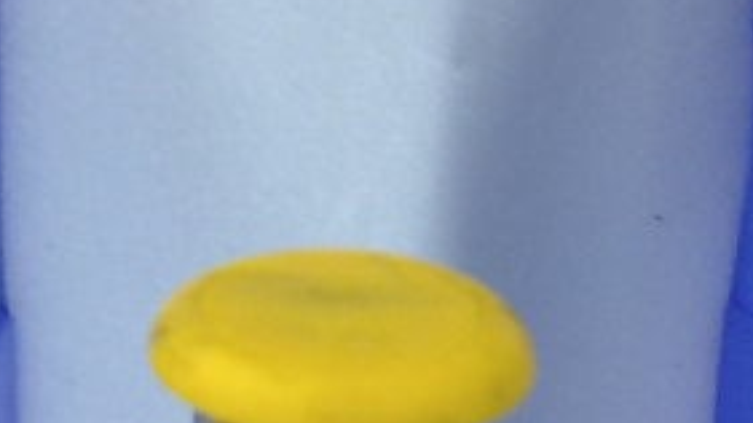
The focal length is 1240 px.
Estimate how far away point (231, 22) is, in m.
0.30
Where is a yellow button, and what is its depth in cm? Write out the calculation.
Position in the image: (330, 354)
Endpoints: (151, 354), (531, 354)
Size in the image = 531 - 151 = 380 px
Real size ≈ 4.2 cm
Depth = focal length × real size / size in the image = 1240 × 4.2 / 380 = 13.7 cm
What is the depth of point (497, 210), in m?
0.31
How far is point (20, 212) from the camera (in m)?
0.30
